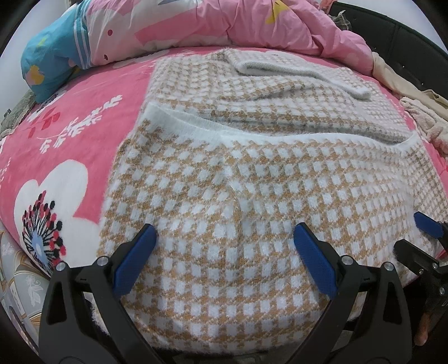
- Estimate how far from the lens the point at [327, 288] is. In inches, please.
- Approximately 2.3 inches.
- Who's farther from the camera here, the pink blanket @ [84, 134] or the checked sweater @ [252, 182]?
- The pink blanket.
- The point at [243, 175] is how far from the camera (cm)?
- Approximately 11.2 centimetres.
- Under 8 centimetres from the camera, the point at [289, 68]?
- No.
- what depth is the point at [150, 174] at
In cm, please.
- Approximately 11.7 centimetres.
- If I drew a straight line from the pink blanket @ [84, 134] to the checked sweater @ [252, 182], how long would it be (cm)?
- Approximately 22.7 centimetres.
